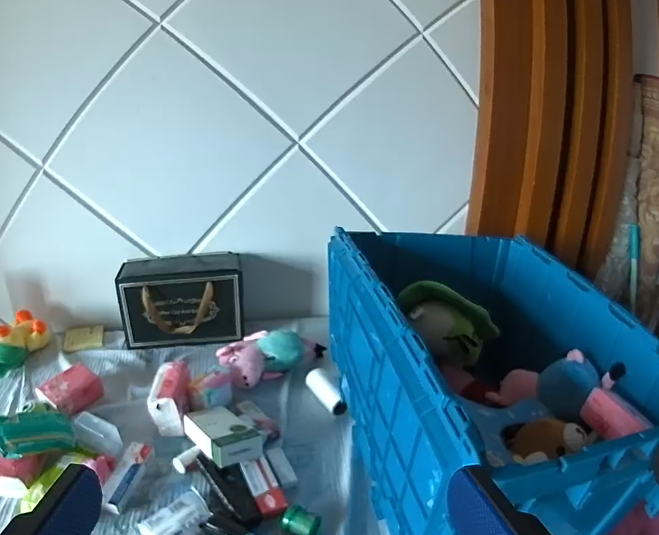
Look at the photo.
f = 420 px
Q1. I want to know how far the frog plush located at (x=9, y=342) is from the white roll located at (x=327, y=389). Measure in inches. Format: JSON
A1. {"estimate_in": 27.7}

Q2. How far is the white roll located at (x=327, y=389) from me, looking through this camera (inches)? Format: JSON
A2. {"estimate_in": 28.8}

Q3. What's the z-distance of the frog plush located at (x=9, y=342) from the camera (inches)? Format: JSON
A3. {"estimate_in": 28.7}

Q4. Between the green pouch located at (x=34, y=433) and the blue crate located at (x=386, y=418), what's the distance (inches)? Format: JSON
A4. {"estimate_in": 21.2}

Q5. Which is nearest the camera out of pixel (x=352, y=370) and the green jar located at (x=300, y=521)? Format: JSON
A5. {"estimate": "green jar located at (x=300, y=521)"}

